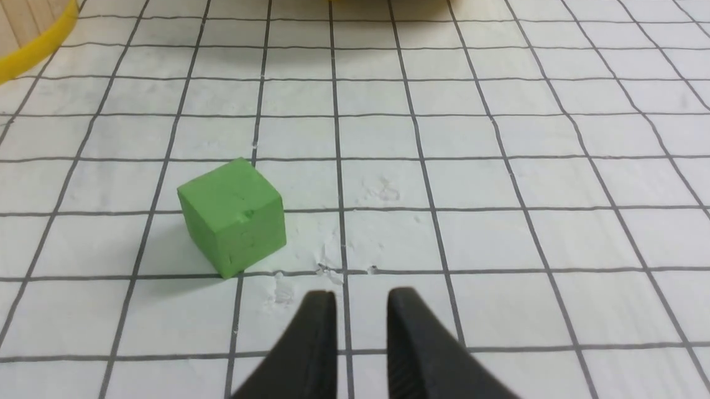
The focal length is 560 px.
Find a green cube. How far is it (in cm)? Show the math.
Pixel: (233, 210)
Endpoints: (210, 171), (261, 259)
Size in pixels = √((261 - 210)² + (259 - 171)²) = 102 px
Real size ≈ 4.7 cm
Distance from the camera = focal length × real size / size in pixels = 560 × 4.7 / 102 = 25.8 cm
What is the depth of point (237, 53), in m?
0.406
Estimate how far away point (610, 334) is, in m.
0.243
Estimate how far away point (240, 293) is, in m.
0.256
